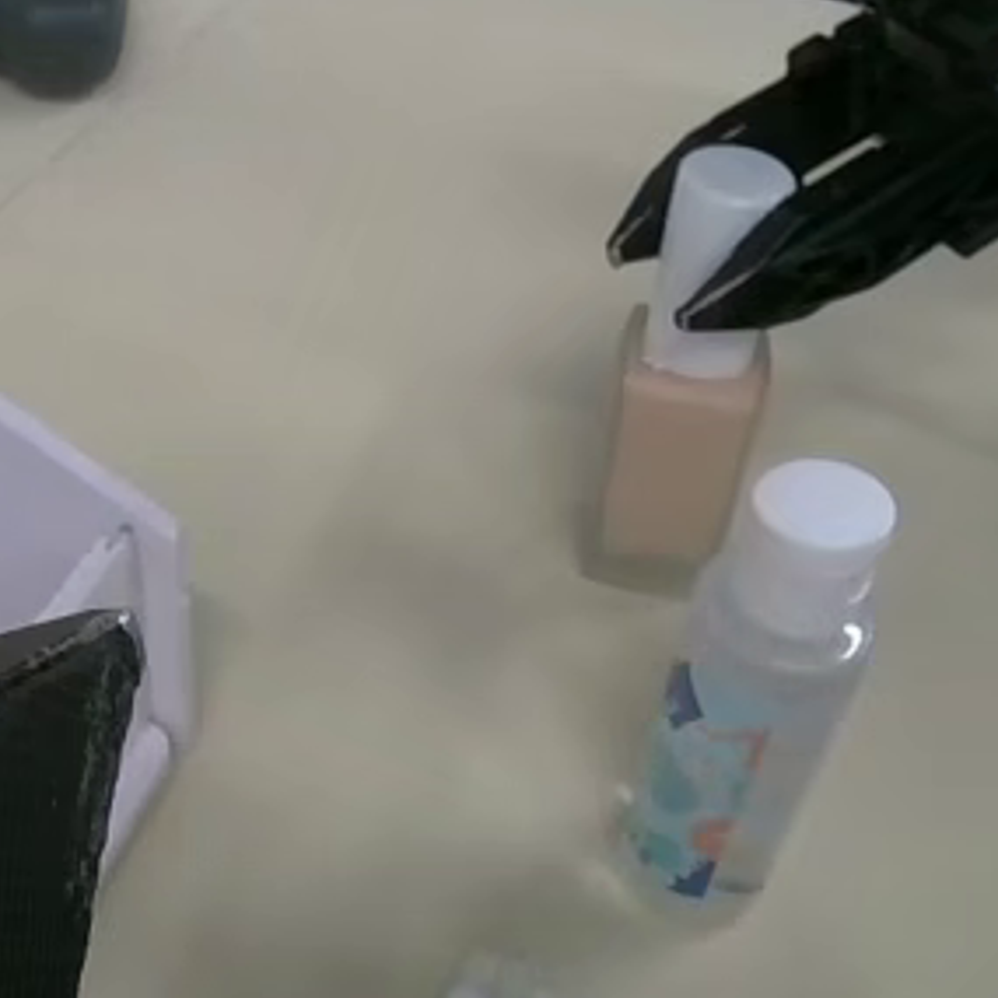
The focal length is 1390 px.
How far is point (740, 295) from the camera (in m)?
0.294
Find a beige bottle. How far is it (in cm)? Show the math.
Location: (688, 386)
Edge pixels: (620, 356), (768, 382)
Size in the image = sqrt((768 - 620)^2 + (382 - 356)^2) = 150 px
Physical size: about 3.4 cm
Distance = focal length * physical size / size in the image = 1390 * 3.4 / 150 = 31.5 cm
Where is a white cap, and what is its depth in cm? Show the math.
Location: (814, 527)
Edge pixels: (761, 626), (847, 465)
Size in the image = sqrt((847 - 761)^2 + (626 - 465)^2) = 183 px
Physical size: about 3.0 cm
Distance = focal length * physical size / size in the image = 1390 * 3.0 / 183 = 22.8 cm
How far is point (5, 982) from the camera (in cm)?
7.5
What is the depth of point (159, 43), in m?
0.541
